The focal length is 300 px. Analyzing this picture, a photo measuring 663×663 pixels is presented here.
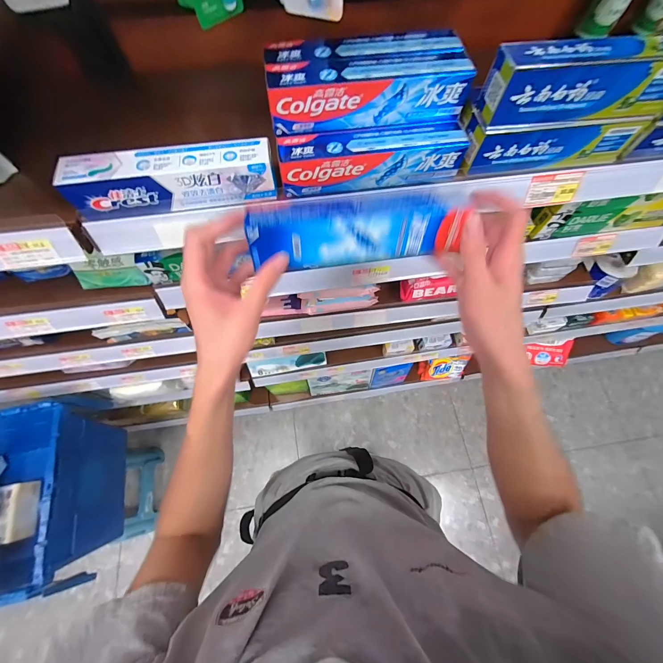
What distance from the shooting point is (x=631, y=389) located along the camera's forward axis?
1.414 meters

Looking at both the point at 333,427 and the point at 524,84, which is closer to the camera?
the point at 524,84

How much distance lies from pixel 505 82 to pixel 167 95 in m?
0.464

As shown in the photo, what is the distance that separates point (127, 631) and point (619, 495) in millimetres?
1762

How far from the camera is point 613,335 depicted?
4.301 feet

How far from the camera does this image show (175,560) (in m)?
0.344

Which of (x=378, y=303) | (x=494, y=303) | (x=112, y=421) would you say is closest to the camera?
(x=494, y=303)

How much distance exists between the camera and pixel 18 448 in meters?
0.999

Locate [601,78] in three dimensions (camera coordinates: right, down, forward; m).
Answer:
(0.256, -0.240, 0.289)

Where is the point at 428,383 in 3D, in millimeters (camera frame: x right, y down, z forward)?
(435, 230, 1355)

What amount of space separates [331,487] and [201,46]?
0.672 m

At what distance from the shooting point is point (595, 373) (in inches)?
56.17

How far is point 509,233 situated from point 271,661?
1.231ft

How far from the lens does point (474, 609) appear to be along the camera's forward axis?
229 millimetres

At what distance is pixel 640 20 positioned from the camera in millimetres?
450

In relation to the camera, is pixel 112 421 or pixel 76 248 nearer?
pixel 76 248

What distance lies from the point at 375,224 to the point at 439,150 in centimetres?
14.4

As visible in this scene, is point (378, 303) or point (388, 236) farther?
point (378, 303)

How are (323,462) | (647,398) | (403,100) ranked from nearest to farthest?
(403,100) → (323,462) → (647,398)

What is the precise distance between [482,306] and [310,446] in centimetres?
128.9

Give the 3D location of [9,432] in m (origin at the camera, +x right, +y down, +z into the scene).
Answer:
(-1.016, 0.319, 0.958)

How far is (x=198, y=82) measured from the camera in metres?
0.473

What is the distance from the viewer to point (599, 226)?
500 mm
